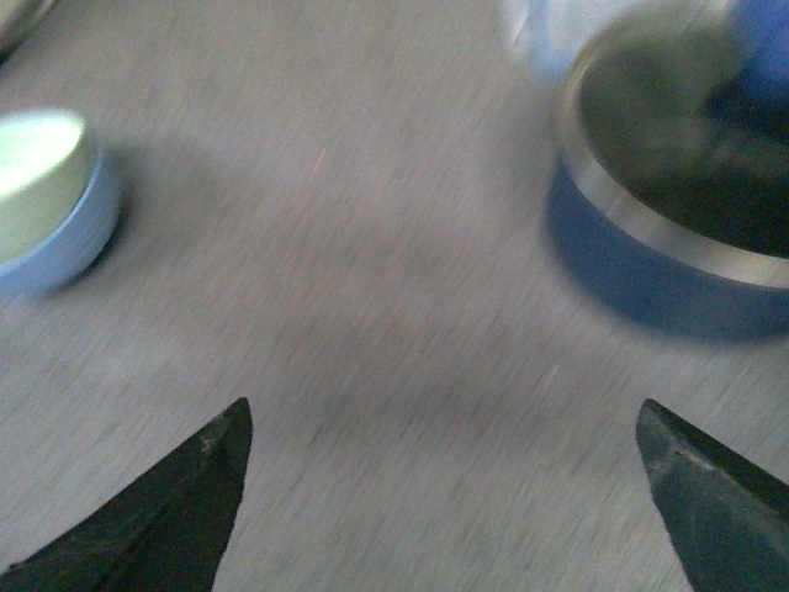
what's the side-to-side gap from the fingers to the blue bowl at [44, 268]
A rough figure will do. Reply in plain English.
About 218 millimeters left, I think.
How far must the end effector move forward until its tips are level with the blue bowl at [44, 268]? A rough figure will do. Reply in plain English.
Approximately 185 millimeters.
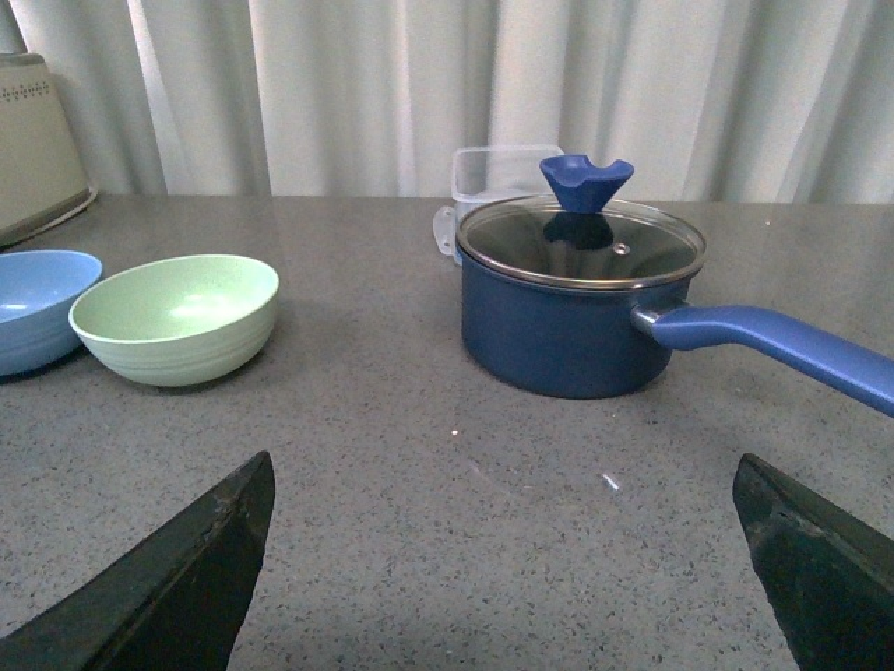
what's the side-to-side gap from the fingers to the green bowl at [172, 322]
A rough figure will do. Reply in plain English.
About 228 millimeters left, I think.
How far must the end effector move forward until its tips are level with the green bowl at [172, 322]? A rough figure will do. Reply in plain English.
Approximately 313 millimeters.
